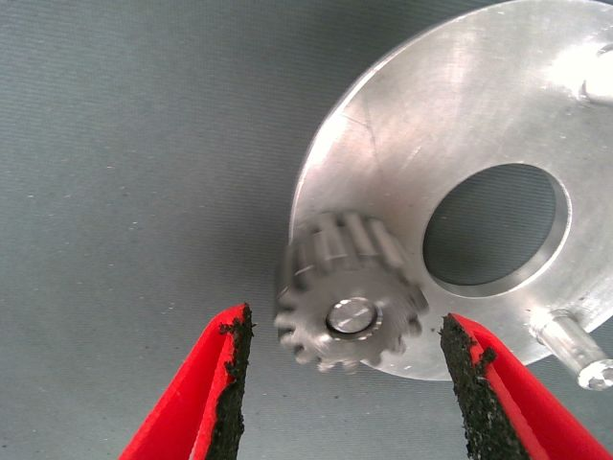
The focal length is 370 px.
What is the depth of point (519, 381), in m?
0.068
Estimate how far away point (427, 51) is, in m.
0.100
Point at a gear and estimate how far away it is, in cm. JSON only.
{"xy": [348, 299], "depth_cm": 9.3}
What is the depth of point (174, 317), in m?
0.137
